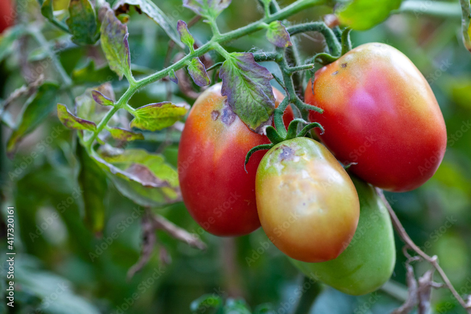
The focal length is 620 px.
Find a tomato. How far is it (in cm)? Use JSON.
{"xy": [220, 165], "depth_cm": 28.0}
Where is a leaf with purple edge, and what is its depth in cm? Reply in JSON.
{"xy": [248, 90], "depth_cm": 26.9}
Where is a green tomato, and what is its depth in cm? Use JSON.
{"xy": [361, 250], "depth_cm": 28.9}
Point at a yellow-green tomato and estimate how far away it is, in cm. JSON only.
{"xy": [306, 200], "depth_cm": 24.5}
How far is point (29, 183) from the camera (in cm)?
44.3
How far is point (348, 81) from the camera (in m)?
0.277
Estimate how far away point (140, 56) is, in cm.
47.1
